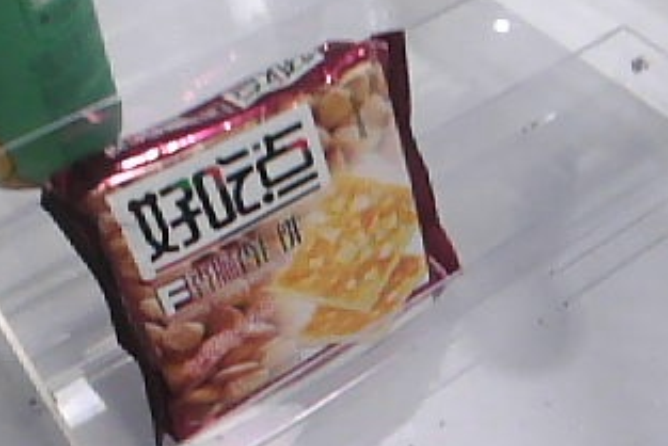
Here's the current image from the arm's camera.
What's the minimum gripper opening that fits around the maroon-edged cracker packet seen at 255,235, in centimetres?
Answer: 13.5 cm.
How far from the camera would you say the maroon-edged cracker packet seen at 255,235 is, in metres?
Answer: 0.376 m.
